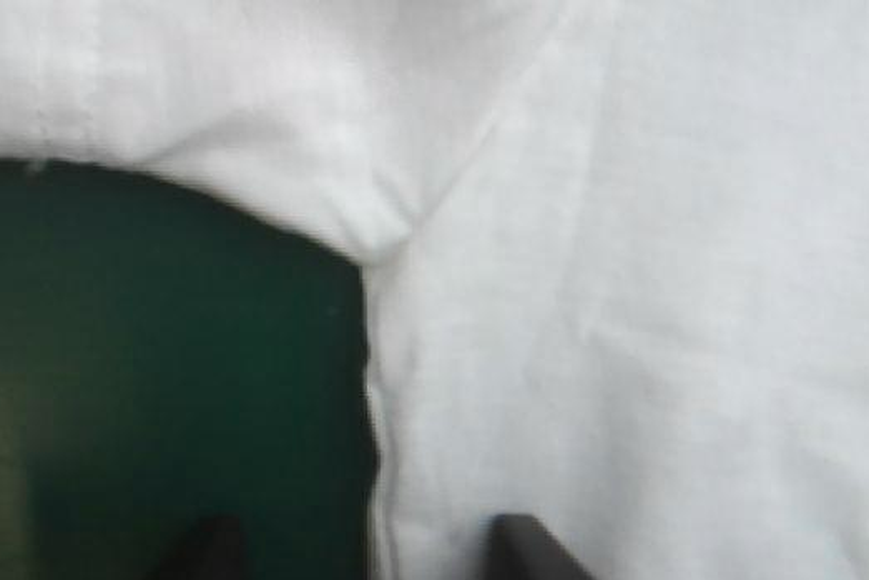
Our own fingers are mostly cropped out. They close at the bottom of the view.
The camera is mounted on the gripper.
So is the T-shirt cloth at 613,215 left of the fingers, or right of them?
Right, I think.
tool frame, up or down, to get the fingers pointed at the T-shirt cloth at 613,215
The gripper should go up.
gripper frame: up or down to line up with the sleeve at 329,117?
The gripper should go up.
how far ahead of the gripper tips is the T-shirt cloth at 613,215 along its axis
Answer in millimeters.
About 16 millimeters along the axis.
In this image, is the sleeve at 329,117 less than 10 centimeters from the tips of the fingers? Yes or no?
yes
